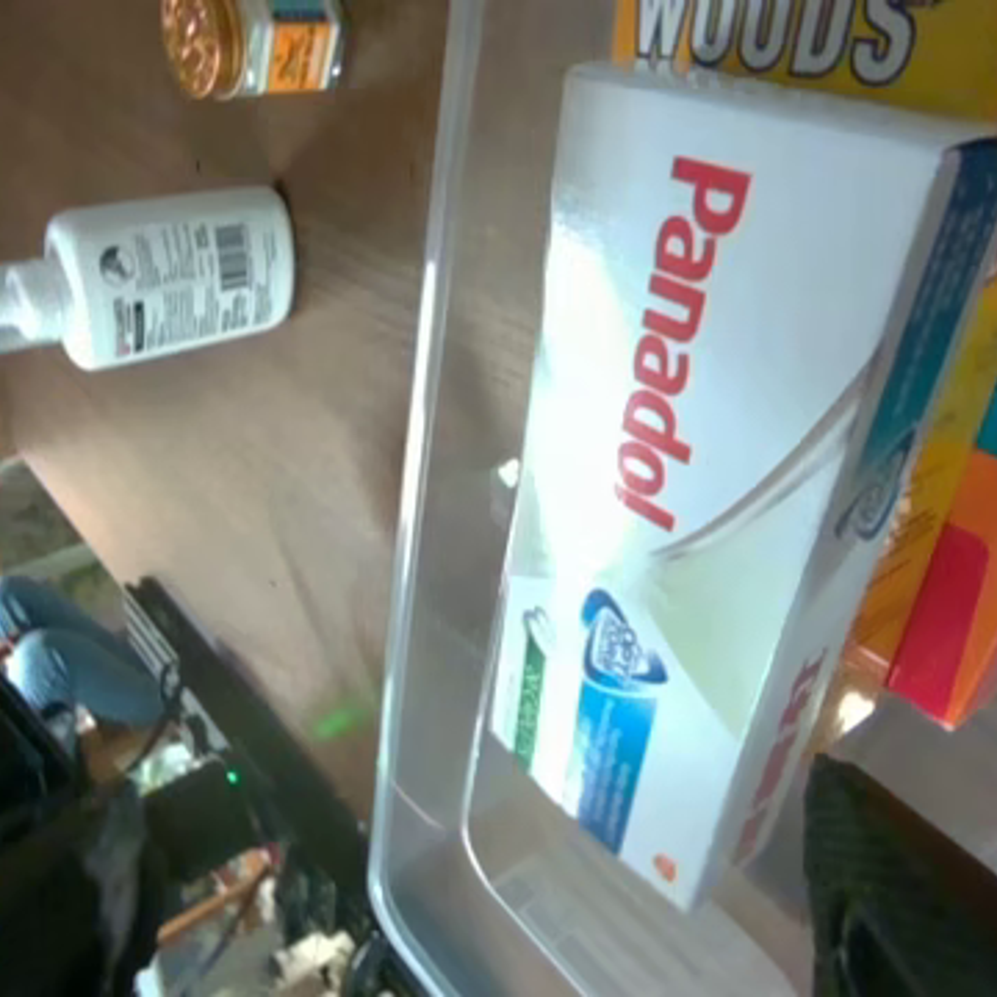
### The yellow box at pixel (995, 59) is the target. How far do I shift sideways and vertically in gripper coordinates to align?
right by 0.062 metres / up by 0.074 metres

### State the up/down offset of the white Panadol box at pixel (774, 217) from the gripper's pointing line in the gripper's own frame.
up by 0.058 metres

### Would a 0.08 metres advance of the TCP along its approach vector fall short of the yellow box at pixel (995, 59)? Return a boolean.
false

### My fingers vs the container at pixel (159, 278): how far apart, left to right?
left by 0.111 metres

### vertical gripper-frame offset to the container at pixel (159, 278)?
up by 0.003 metres

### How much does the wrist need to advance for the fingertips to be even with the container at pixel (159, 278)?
approx. 0.282 metres

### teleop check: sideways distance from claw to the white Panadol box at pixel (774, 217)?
right by 0.036 metres

